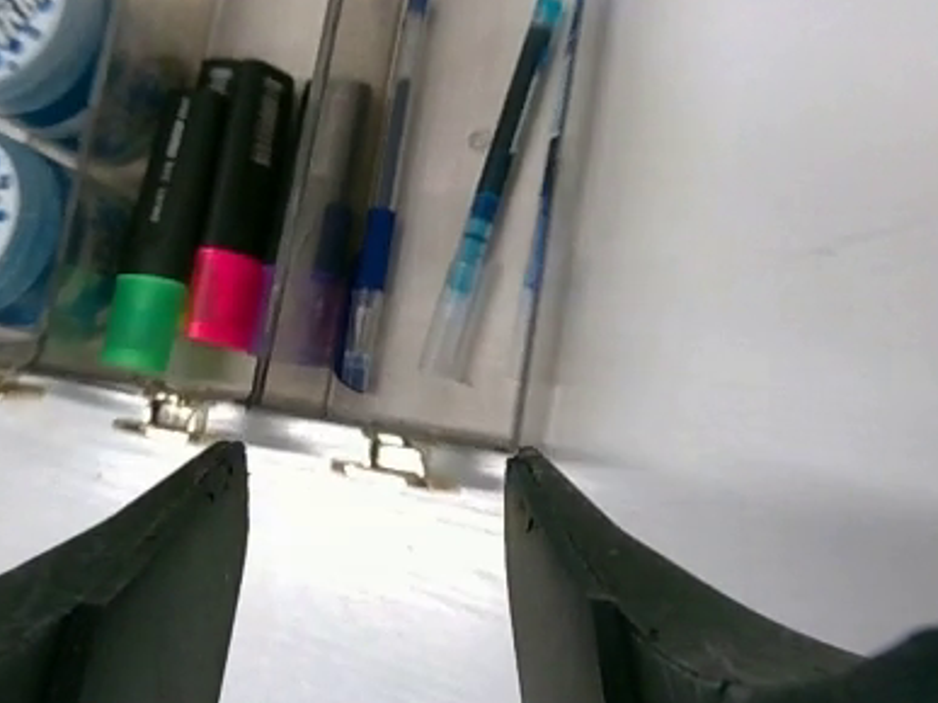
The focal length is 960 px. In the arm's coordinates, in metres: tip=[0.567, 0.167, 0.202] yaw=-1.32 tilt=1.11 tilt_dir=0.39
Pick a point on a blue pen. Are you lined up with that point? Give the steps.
Blue pen: pixel (444, 357)
Where the gripper would land if lowered vertically: (543, 516)
Offset right in the picture ≈ -0.032 m
Offset up in the picture ≈ 0.055 m
Picture right, in the arm's axes = (cos(yaw), sin(yaw)) = (cos(-1.32), sin(-1.32)) = (0.248, -0.969)
Picture up, in the arm's axes = (-sin(yaw), cos(yaw)) = (0.969, 0.248)
Move = offset right * picture right + offset up * picture up = -0.032 * (0.248, -0.969) + 0.055 * (0.969, 0.248) = (0.045, 0.045) m
Goal = tip + move = (0.567, 0.167) + (0.045, 0.045) = (0.612, 0.212) m
Distance to move = sqrt(0.045^2 + 0.045^2) = 0.064 m
Lined up (within 0.02 m)? 0.064 >= 0.02, so no
